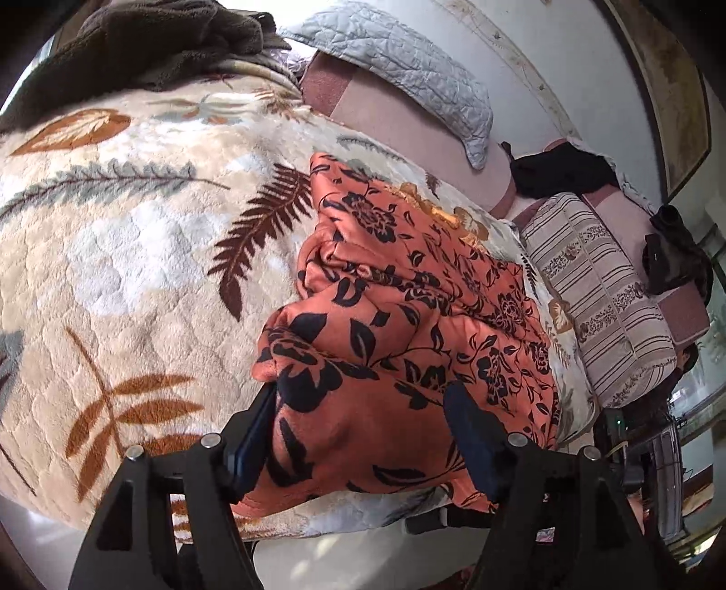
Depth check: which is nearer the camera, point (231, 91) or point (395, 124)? Point (231, 91).
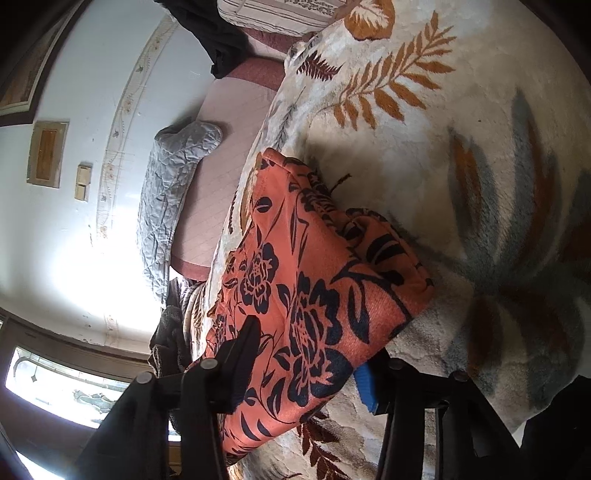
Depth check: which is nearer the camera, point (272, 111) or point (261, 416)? Point (261, 416).
